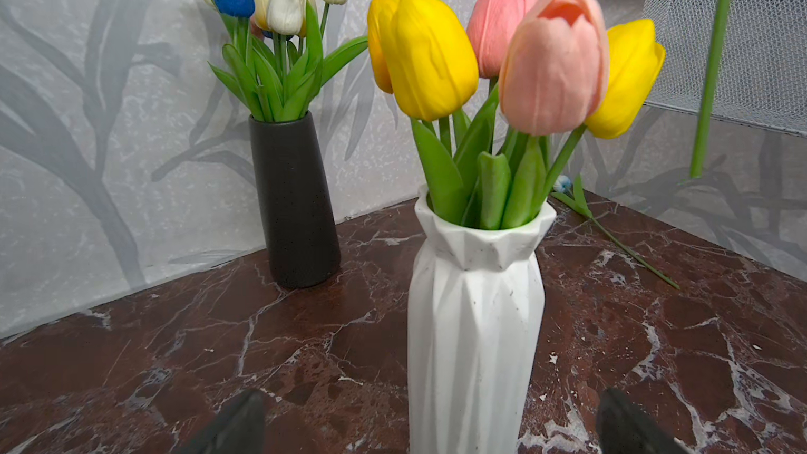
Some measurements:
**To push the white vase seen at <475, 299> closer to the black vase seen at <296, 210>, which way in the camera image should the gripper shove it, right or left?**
left

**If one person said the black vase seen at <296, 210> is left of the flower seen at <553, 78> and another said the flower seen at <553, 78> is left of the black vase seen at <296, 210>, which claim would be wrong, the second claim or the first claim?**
the second claim

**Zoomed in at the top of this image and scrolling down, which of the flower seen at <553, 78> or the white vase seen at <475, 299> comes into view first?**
the flower

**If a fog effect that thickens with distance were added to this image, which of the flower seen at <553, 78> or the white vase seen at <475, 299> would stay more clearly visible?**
the flower

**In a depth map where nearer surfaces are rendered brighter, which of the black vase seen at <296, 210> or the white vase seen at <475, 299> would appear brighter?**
the white vase

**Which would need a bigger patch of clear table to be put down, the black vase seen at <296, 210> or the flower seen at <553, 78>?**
the black vase

